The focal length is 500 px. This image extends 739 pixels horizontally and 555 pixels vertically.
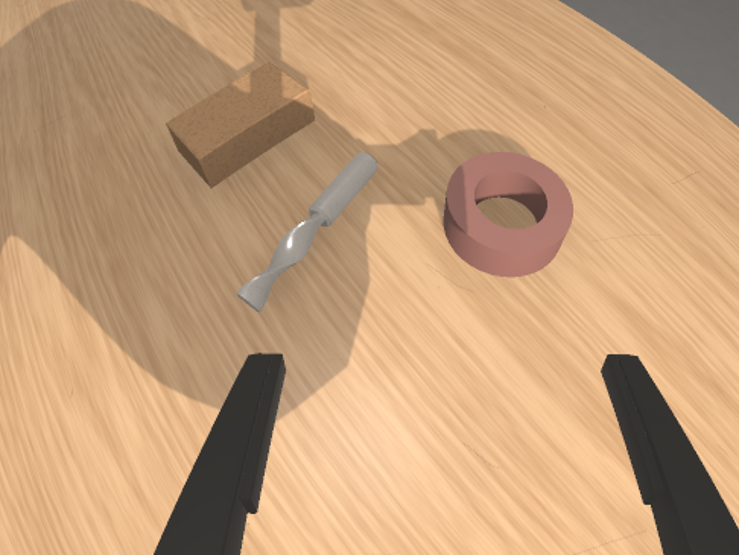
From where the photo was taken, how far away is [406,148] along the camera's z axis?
245 millimetres

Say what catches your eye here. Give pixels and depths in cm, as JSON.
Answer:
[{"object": "box", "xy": [241, 122], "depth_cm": 22.9}]

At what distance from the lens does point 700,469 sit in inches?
2.79

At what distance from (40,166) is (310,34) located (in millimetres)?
196

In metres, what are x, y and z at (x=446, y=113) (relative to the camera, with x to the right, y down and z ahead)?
(0.041, -0.089, 0.257)

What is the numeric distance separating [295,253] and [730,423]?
0.20 m

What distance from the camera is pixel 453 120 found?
0.25 m

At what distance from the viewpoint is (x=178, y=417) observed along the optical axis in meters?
0.18

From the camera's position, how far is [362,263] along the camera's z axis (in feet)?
0.70

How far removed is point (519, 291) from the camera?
20.2cm

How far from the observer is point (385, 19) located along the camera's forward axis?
309 mm

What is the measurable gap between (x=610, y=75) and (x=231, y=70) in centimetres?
24.2

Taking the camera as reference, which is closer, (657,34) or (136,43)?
(136,43)

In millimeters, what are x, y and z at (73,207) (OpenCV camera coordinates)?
(-164, -38, 240)

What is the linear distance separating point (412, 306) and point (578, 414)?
7.9 centimetres

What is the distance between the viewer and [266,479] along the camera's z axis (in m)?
0.17
